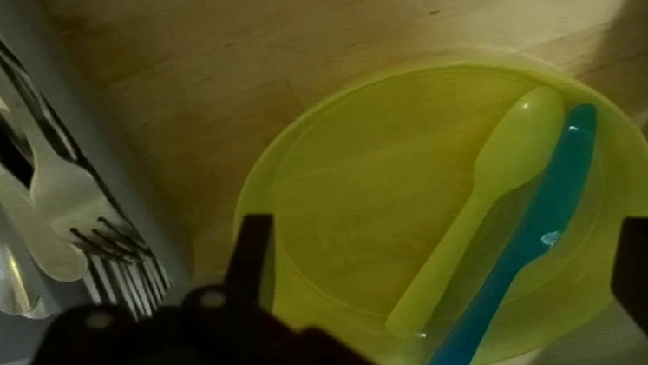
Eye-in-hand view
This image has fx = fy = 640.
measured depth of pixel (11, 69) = 21.4 cm
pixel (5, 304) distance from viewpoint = 28.7 cm
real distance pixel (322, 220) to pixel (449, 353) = 9.5 cm
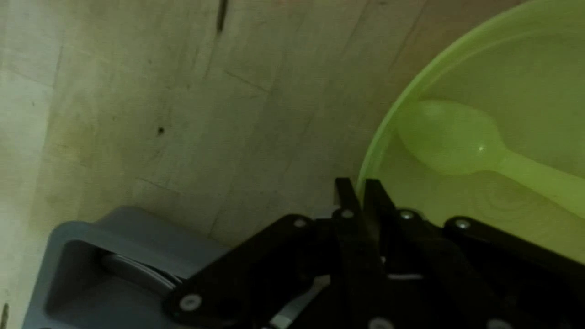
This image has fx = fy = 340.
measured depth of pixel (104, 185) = 18.0 cm
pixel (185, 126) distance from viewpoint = 16.8 cm
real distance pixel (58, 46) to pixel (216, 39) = 7.1 cm
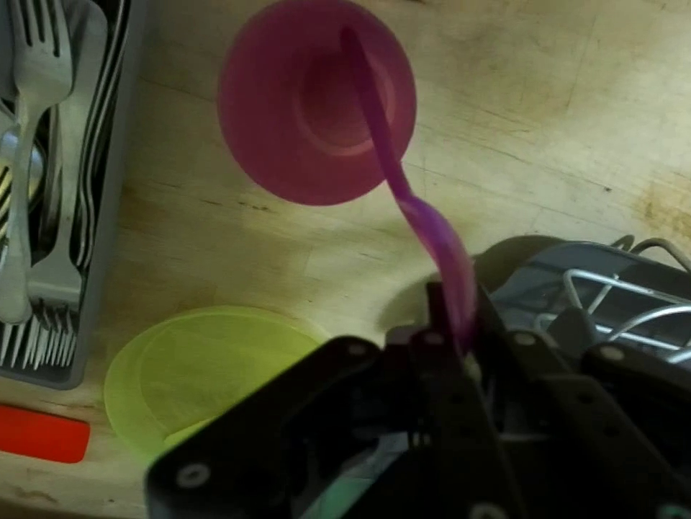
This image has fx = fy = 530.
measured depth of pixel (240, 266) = 34.2 cm
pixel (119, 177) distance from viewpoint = 26.4 cm
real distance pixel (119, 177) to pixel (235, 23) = 9.6 cm
